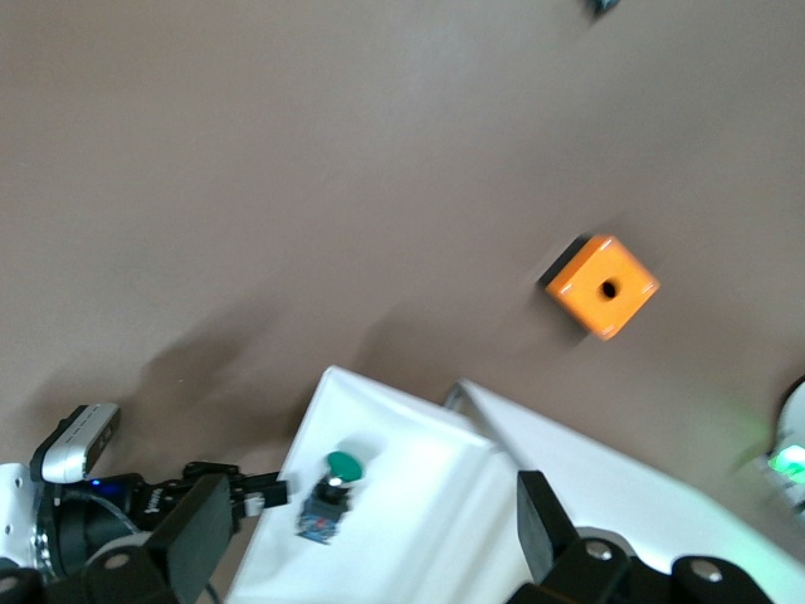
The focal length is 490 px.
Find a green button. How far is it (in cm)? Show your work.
Location: (345, 468)
Opposite edges: (327, 459), (363, 475)
Size in pixels = sqrt((363 - 327)^2 + (475 - 459)^2) = 39 px
Real size ≈ 3.7 cm
Distance from the camera = focal length * real size / size in pixels = 490 * 3.7 / 39 = 46.5 cm
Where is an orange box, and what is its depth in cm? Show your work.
Location: (596, 279)
Opposite edges: (566, 251), (634, 314)
Size in pixels = sqrt((634 - 566)^2 + (314 - 251)^2) = 93 px
Real size ≈ 9.8 cm
Distance from the camera = focal length * real size / size in pixels = 490 * 9.8 / 93 = 51.6 cm
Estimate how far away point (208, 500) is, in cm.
13.2
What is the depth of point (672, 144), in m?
0.527
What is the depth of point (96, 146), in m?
0.465
